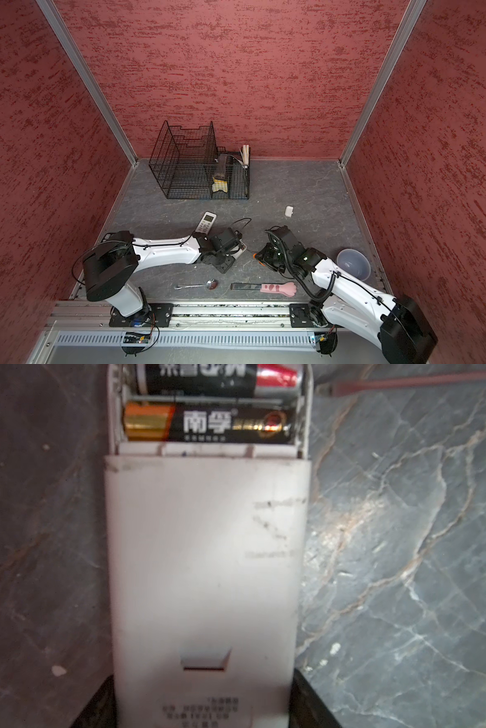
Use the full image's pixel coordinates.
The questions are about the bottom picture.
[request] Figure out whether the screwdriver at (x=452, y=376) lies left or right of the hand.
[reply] Confirmed: right.
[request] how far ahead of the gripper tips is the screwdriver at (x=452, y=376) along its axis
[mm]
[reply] Roughly 28 millimetres ahead of the tips.
